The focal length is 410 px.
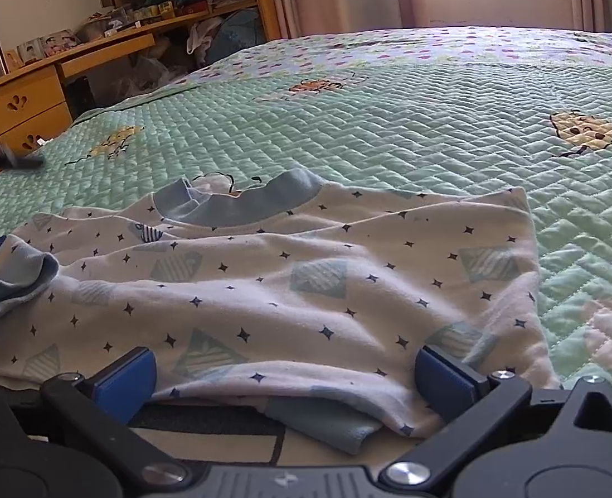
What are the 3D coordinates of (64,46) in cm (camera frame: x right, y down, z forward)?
(-126.4, -108.1, 173.8)

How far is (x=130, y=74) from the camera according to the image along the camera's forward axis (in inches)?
78.42

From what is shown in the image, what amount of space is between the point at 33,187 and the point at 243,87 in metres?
0.412

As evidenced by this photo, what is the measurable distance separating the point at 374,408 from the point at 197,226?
0.592 ft

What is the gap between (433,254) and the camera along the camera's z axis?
0.196m

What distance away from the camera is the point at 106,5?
201.4 centimetres

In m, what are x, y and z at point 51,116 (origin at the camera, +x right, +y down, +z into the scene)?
(-0.944, -0.498, 1.287)

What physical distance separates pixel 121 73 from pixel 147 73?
0.479 feet

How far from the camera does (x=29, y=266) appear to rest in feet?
0.538

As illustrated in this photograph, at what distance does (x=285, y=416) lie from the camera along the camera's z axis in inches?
4.75

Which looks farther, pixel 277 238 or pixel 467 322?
pixel 277 238

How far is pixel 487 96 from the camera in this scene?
0.434 m

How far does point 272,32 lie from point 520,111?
1956mm

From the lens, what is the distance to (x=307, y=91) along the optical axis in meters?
0.576

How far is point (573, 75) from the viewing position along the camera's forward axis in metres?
0.496

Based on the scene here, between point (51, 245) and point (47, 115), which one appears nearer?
point (51, 245)

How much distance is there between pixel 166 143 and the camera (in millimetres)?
471

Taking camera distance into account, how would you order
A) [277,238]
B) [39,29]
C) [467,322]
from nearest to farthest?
[467,322], [277,238], [39,29]

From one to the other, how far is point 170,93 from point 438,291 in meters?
0.843

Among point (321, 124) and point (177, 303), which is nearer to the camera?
point (177, 303)

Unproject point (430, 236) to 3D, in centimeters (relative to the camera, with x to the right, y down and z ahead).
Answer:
(6.3, -0.6, 20.5)

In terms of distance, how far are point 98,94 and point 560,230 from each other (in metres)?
2.041

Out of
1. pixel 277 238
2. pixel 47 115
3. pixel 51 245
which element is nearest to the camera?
pixel 277 238
